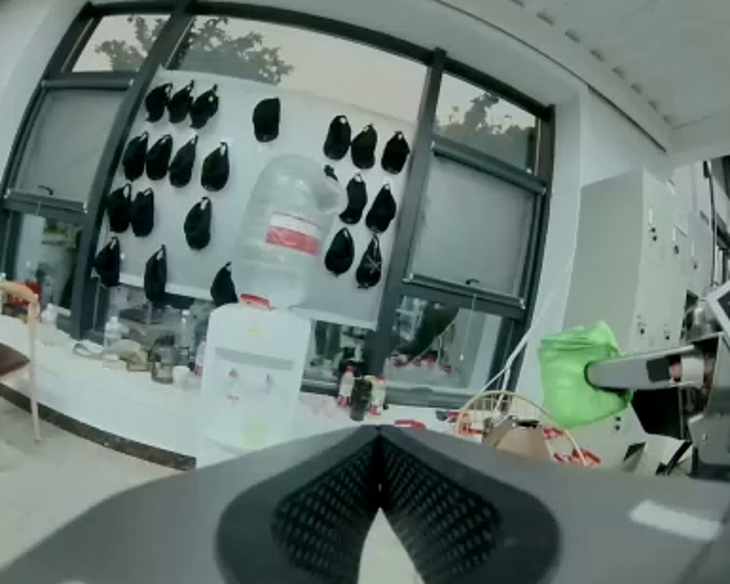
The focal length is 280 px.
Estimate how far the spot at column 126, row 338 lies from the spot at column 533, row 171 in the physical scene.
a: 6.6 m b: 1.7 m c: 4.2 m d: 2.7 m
d
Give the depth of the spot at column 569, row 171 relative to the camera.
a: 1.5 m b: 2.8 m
a
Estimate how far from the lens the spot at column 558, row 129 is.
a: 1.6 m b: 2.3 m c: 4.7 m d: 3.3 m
a
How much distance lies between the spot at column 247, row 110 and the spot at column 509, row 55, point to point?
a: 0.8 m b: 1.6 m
b
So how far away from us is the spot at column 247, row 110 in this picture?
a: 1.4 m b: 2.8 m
a
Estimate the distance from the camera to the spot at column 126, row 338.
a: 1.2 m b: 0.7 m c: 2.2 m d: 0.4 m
a
